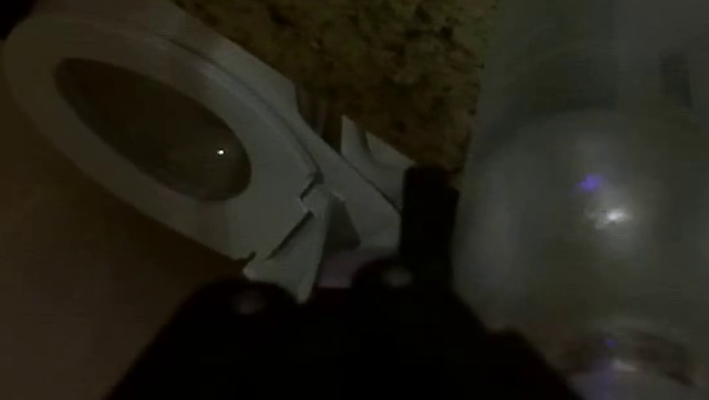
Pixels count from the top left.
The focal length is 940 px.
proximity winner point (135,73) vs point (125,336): point (135,73)
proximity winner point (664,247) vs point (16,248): point (664,247)
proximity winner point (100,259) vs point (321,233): point (321,233)
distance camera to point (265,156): 133 centimetres
